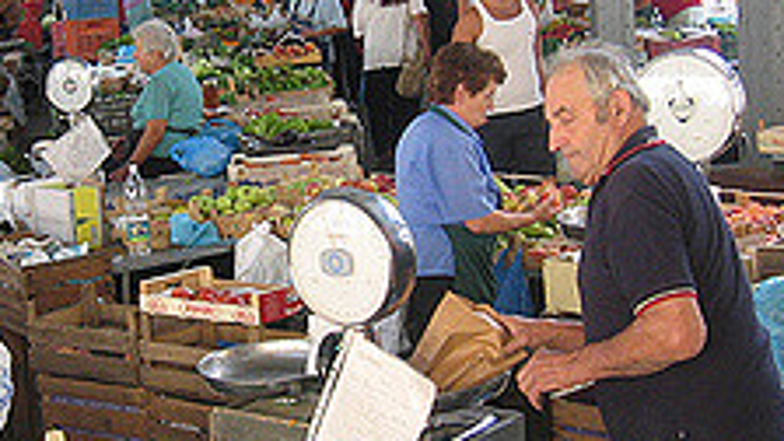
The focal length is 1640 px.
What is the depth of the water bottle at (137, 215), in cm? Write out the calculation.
Edge pixels: (133, 164), (136, 255)
Real size ~ 39.7 cm
Size in the image = sqrt((136 - 133)**2 + (255 - 164)**2) = 91 px
Depth = focal length * real size / size in the image = 1640 * 39.7 / 91 = 715.5 cm
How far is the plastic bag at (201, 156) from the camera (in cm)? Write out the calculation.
Edge pixels: (170, 155), (232, 155)
Real size ~ 32.6 cm
Size in the image = 232 - 170 = 62 px
Depth = focal length * real size / size in the image = 1640 * 32.6 / 62 = 862.3 cm
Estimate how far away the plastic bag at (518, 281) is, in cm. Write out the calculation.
Edge pixels: (518, 243), (515, 316)
Real size ~ 27.6 cm
Size in the image = sqrt((518 - 515)**2 + (316 - 243)**2) = 73 px
Depth = focal length * real size / size in the image = 1640 * 27.6 / 73 = 620.1 cm
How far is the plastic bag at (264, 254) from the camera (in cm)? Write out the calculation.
Edge pixels: (265, 220), (265, 287)
Real size ~ 26.0 cm
Size in the image = 287 - 220 = 67 px
Depth = focal length * real size / size in the image = 1640 * 26.0 / 67 = 636.4 cm
